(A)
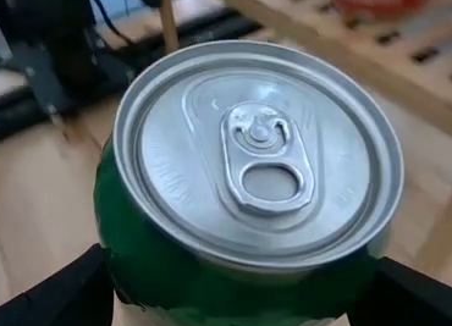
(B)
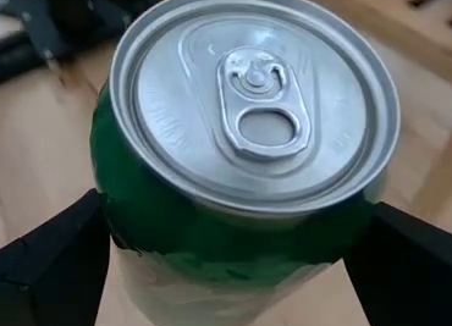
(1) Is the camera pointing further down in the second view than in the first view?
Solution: Yes.
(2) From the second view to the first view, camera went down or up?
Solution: Up.
